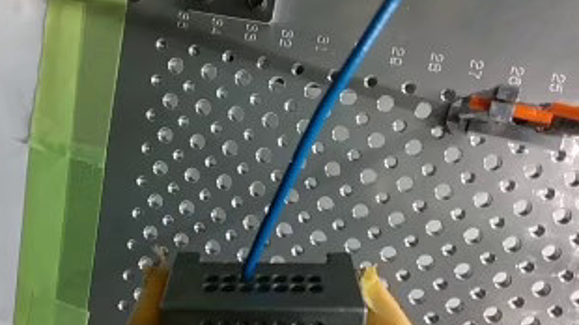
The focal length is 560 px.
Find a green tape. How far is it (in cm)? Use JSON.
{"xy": [66, 155], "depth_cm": 34.5}
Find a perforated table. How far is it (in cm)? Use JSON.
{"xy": [417, 249], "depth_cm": 31.0}
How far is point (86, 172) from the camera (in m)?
0.344
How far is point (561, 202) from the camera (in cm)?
29.2
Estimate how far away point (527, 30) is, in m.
0.283
